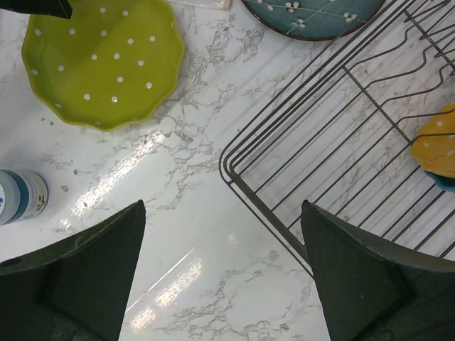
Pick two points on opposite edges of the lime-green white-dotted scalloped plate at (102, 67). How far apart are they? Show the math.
Real size ~ 18.6 cm
Edge pixels: (25, 65), (179, 65)
Size in pixels = 179 - 25 = 154 px
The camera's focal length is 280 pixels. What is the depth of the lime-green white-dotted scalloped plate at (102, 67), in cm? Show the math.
Distance from the camera = focal length * real size / size in pixels = 280 * 18.6 / 154 = 33.8 cm
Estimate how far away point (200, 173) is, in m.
0.363
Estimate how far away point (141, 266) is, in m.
0.359
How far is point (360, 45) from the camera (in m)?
0.372
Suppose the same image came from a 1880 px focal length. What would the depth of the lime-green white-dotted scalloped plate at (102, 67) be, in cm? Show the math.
Distance from the camera = focal length * real size / size in pixels = 1880 * 18.6 / 154 = 227.1 cm
